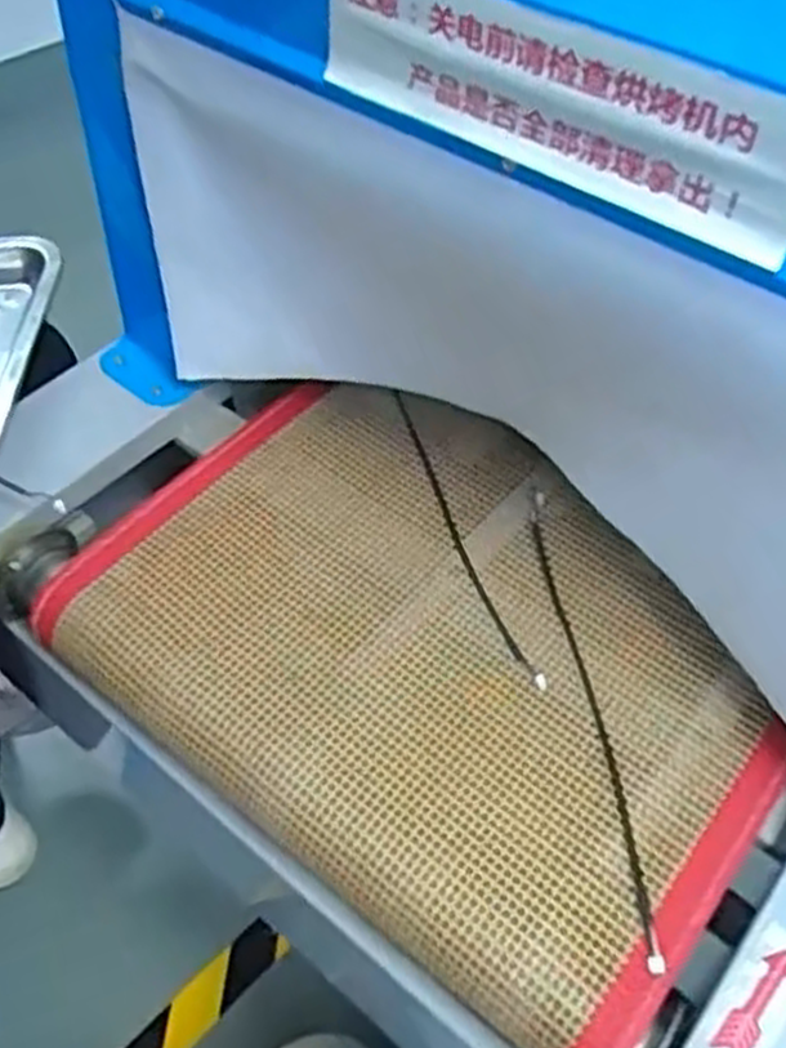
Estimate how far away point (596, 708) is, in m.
0.554
